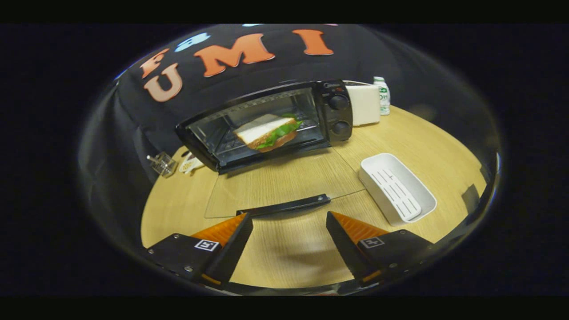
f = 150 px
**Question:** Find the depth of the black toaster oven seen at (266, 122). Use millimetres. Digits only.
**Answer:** 312

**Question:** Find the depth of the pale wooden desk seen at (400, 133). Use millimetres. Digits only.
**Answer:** 309

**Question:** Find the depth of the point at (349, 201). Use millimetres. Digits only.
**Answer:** 225

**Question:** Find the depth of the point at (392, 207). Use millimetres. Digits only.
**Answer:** 155

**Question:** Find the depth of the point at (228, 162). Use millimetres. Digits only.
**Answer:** 351

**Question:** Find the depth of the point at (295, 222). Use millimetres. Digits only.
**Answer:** 225

